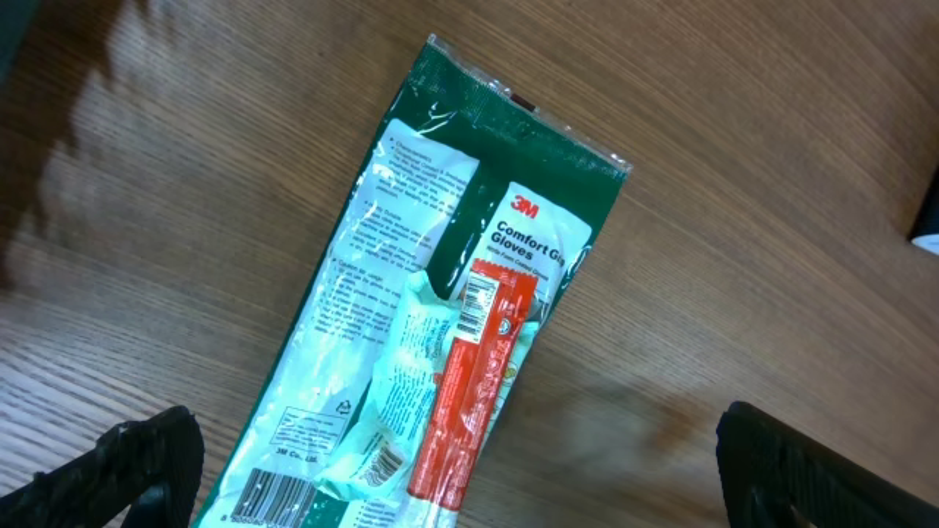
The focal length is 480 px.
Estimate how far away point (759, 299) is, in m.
0.334
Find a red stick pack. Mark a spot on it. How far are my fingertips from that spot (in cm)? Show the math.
Where the fingertips would meet: pixel (465, 434), depth ≈ 9.5 cm
Red stick pack: pixel (501, 286), depth ≈ 23.0 cm
Ahead = object depth − fingertip depth = 23.0 − 9.5 = 13.5 cm
Right of the fingertips ≈ 1.6 cm
Down from the fingertips ≈ -2.4 cm
Distance = √(ahead² + right² + down²) = √(13.5² + 1.6² + (-2.4)²) = 13.8 cm
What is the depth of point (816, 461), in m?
0.066
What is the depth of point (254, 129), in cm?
23.8
